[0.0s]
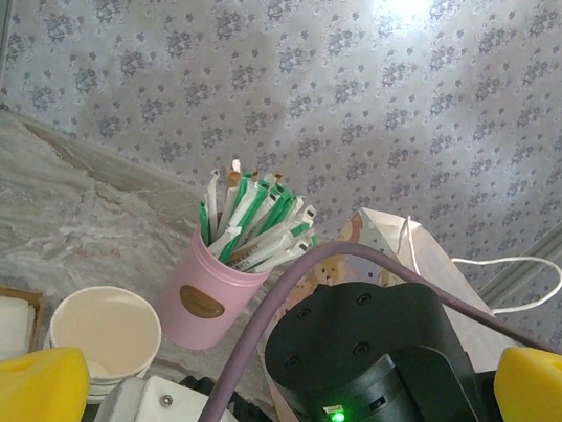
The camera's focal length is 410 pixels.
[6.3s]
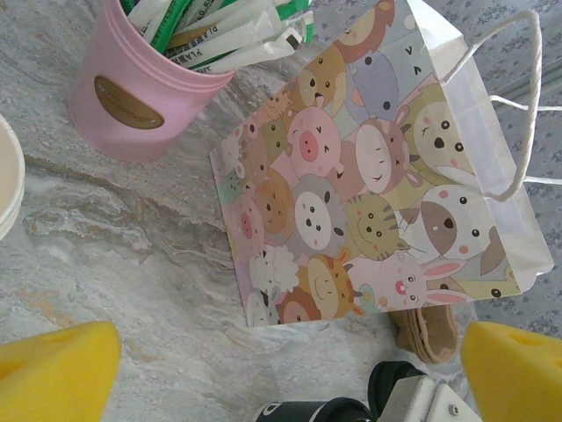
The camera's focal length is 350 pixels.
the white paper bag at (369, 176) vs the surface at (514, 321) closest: the white paper bag at (369, 176)
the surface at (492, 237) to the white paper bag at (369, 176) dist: 9.1 cm
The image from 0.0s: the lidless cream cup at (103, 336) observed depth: 39.9 cm
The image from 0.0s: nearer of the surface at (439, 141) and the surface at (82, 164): the surface at (82, 164)
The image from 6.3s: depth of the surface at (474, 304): 75.2 cm
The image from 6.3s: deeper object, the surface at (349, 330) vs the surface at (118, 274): the surface at (349, 330)
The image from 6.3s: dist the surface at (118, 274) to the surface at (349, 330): 31.3 cm
